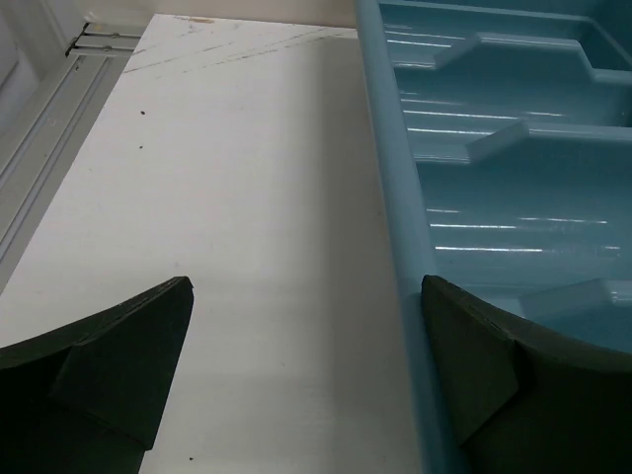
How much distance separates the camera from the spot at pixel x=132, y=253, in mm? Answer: 261
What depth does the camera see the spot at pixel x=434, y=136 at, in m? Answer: 0.330
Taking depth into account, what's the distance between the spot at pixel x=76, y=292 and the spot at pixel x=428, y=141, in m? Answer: 0.284
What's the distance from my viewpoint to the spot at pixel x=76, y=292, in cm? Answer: 24.2
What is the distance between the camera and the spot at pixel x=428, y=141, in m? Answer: 0.326
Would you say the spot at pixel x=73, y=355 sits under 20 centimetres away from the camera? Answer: yep
